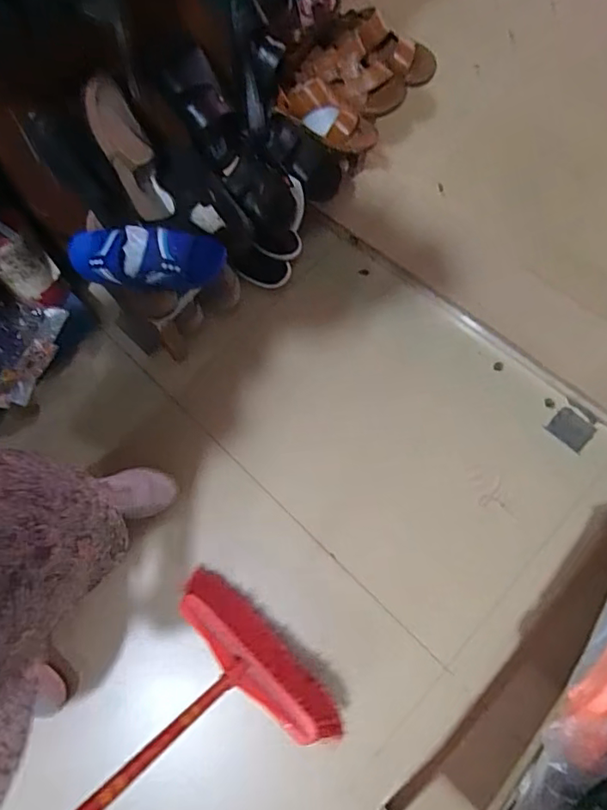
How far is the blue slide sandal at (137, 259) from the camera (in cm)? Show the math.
Opposite edges: (66, 249), (226, 266)
Real size parallel to the image plane ≈ 29.0 cm
Size in the image = √((226 − 66)² + (266 − 249)²) = 161 px
Focal length ≈ 550 px
Distance from the camera = focal length × real size ÷ size in the image = 550 × 29.0 ÷ 161 = 99.1 cm
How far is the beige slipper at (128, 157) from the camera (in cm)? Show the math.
Opposite edges: (88, 80), (167, 219)
Real size parallel to the image plane ≈ 26.9 cm
Size in the image = √((167 − 88)² + (219 − 80)²) = 160 px
Distance from the camera = focal length × real size ÷ size in the image = 550 × 26.9 ÷ 160 = 92.5 cm
